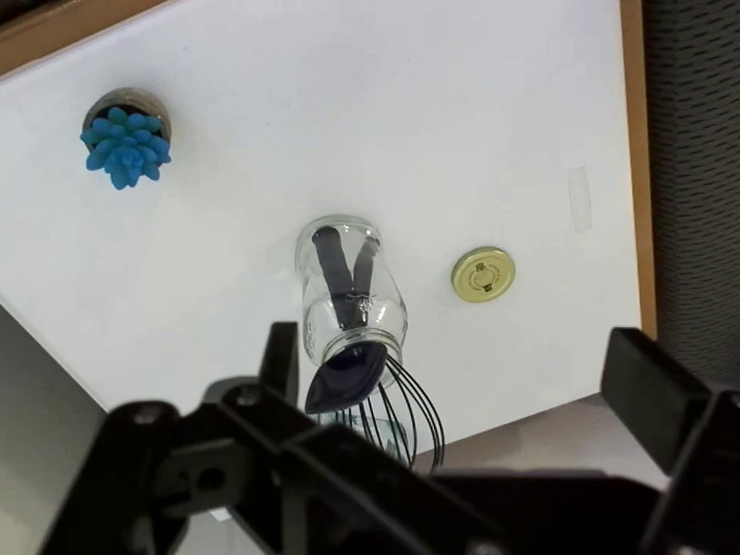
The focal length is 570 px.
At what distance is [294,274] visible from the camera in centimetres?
55.8

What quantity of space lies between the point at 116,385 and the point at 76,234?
18.7cm

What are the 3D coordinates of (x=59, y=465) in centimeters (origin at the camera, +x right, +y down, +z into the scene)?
(-61.7, 37.4, 110.5)

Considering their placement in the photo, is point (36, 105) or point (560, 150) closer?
point (36, 105)

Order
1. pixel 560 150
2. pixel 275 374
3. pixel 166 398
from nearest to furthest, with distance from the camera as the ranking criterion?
pixel 275 374 → pixel 560 150 → pixel 166 398

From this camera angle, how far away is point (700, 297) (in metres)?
0.737

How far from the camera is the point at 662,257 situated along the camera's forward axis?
71.3 cm

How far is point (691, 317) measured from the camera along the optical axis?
75.9 centimetres

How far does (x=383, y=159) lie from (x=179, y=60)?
0.184 m

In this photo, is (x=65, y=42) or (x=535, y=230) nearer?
(x=65, y=42)

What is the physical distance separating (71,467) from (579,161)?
1.128 m

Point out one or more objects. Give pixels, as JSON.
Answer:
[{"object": "glass jar", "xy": [368, 304]}]

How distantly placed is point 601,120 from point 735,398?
0.447 m

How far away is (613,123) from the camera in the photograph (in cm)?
51.8

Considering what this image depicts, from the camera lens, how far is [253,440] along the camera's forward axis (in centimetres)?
10.1

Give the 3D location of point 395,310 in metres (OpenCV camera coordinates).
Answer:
(0.021, 0.027, 0.472)

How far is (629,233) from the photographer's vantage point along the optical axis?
23.28 inches

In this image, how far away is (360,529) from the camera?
0.262 feet
